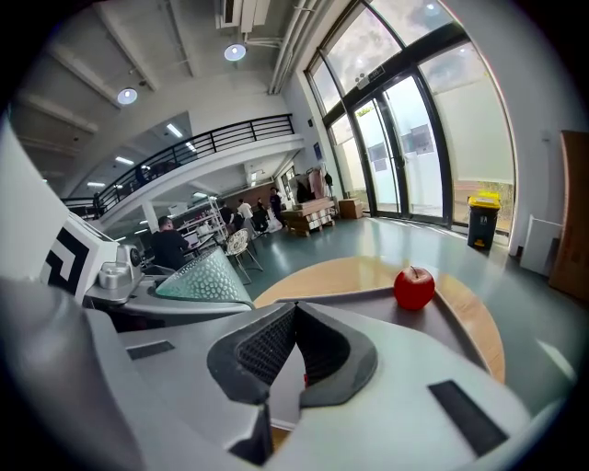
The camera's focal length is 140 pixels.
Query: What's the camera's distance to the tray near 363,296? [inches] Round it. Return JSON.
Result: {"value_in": 11}
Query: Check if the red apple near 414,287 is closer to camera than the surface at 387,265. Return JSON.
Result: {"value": true}
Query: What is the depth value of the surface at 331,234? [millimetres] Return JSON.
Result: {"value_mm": 2717}
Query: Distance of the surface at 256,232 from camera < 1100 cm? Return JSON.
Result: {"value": true}
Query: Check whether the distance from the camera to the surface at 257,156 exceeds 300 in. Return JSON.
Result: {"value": false}
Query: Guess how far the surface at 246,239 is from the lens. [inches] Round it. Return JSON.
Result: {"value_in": 75}
